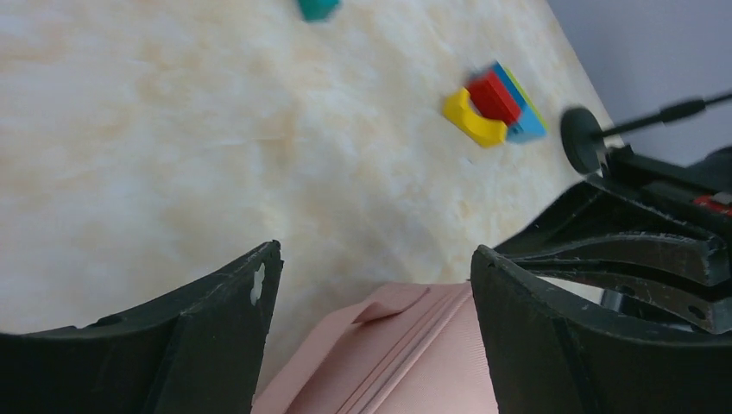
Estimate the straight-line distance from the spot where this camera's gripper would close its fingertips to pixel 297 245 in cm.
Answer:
14.3

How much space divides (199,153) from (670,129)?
0.809 meters

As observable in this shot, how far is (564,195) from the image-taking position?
0.817 ft

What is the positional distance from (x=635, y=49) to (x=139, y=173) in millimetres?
764

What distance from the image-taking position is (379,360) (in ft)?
0.687

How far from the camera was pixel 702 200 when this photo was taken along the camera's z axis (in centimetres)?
16.9

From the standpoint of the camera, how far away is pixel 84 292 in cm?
20.3

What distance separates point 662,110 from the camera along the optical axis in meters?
0.486

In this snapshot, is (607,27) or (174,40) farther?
(607,27)

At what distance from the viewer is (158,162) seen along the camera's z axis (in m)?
0.235

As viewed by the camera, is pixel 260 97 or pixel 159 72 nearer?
pixel 159 72

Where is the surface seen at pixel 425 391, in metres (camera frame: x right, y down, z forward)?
(0.029, 0.101, 0.203)

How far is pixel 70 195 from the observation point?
0.207m

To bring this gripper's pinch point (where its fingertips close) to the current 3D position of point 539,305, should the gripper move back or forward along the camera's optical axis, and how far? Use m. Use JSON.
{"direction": "back", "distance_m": 0.063}

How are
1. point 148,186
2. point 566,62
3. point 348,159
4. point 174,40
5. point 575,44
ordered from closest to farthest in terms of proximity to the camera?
1. point 148,186
2. point 174,40
3. point 348,159
4. point 566,62
5. point 575,44

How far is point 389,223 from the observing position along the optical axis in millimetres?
335

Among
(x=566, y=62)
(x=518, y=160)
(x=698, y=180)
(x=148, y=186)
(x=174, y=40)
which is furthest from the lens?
(x=566, y=62)

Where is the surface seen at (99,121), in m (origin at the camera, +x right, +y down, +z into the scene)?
(-0.163, -0.051, 0.221)

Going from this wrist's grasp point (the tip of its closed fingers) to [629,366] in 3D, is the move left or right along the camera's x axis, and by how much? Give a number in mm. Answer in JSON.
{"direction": "right", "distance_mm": 38}

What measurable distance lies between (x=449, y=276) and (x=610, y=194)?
0.179m

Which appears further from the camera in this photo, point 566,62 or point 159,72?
point 566,62

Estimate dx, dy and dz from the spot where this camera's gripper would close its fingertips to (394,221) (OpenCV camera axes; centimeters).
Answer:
(2.0, -0.6, 18.9)

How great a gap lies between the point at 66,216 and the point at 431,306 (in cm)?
21.7

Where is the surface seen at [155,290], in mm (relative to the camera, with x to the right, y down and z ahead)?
(-130, 50, 223)

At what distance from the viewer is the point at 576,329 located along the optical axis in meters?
0.071

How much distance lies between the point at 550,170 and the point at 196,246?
0.460m

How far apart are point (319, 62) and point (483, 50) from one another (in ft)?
0.824
